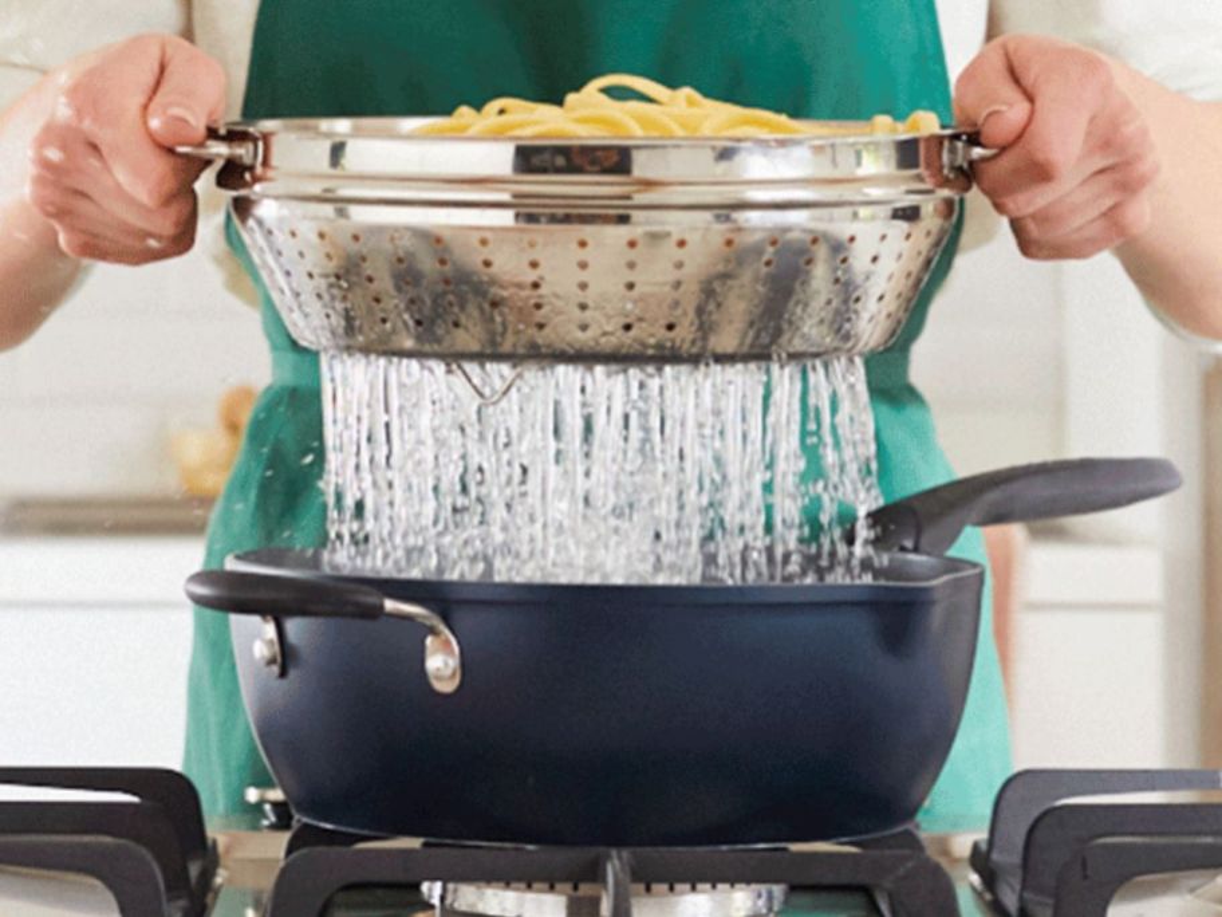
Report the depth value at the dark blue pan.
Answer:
4.2 feet
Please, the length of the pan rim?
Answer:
0.9 feet
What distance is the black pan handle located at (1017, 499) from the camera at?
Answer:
4.8 feet
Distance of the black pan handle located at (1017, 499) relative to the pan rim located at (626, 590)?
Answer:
0.8 feet
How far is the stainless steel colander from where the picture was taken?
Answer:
4.1 feet
